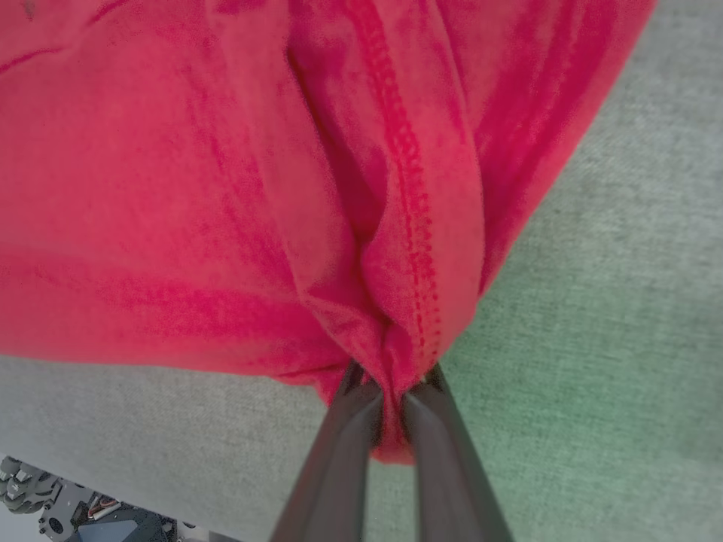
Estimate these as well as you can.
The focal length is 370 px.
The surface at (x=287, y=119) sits 9 cm from the camera.
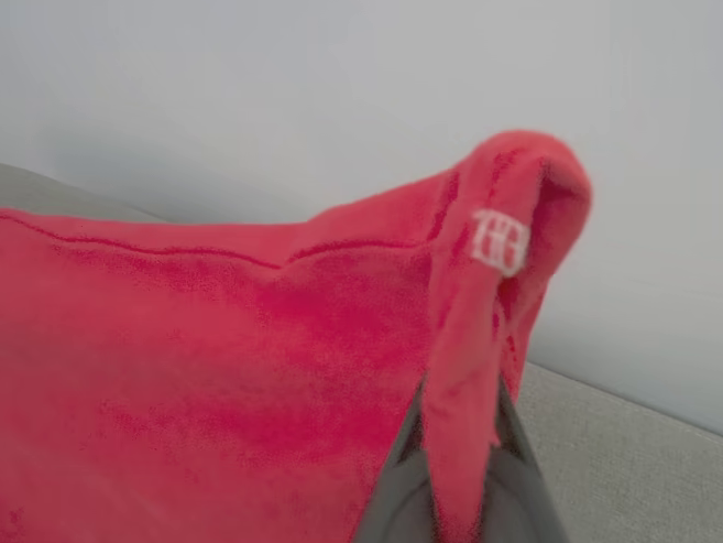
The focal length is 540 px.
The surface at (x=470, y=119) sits 41 cm from the camera.
